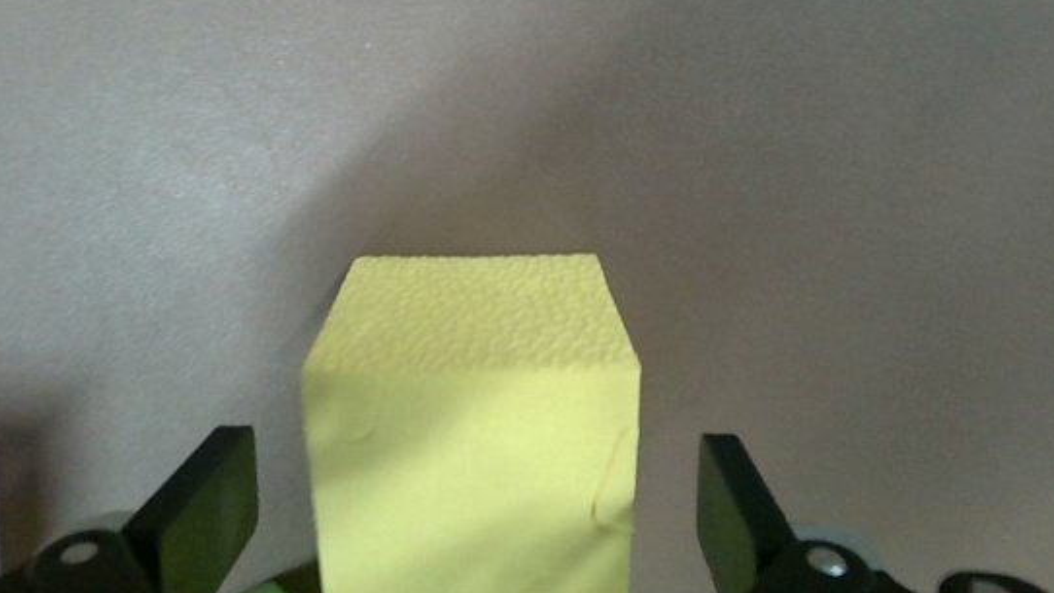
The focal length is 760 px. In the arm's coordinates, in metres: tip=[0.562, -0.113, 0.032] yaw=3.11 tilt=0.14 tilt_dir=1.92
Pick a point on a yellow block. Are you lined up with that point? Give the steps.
Yellow block: at (473, 382)
Spot straight below the gripper: (478, 472)
Error right in the picture ≈ 0.000 m
Error up in the picture ≈ 0.033 m
Picture right, in the arm's axes = (cos(yaw), sin(yaw)) = (cos(3.11), sin(3.11)) = (-1.000, 0.032)
Picture up, in the arm's axes = (-sin(yaw), cos(yaw)) = (-0.032, -1.000)
Move = error right · picture right + error up · picture up = 0.000 · (-1.000, 0.032) + 0.033 · (-0.032, -1.000) = (-0.001, -0.033) m
Target = tip + move = (0.562, -0.113) + (-0.001, -0.033) = (0.561, -0.146) m
Length of the move = √((-0.001)² + (-0.033)²) = 0.033 m
Lined up (within 0.02 m)? 0.033 ≥ 0.02, so no
